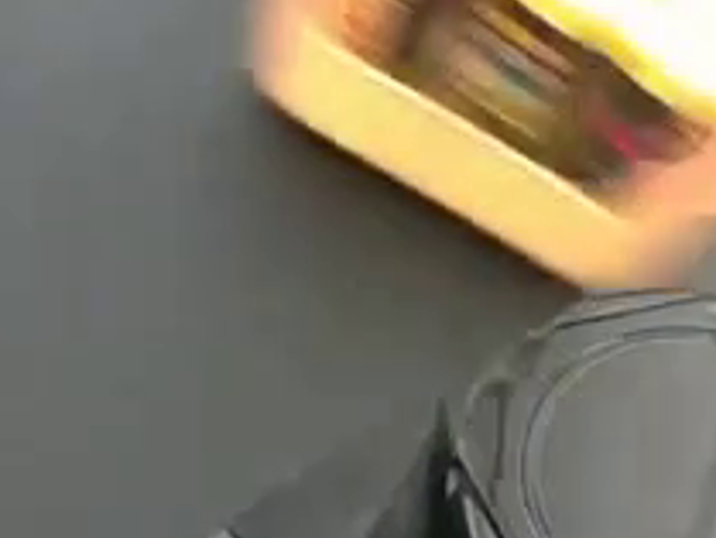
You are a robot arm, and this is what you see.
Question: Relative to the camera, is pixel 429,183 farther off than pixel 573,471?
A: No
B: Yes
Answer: B: Yes

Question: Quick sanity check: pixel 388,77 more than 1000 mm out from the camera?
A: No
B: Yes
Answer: A: No

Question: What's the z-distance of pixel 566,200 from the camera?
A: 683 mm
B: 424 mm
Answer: B: 424 mm

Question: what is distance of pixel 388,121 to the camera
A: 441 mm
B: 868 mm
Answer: A: 441 mm

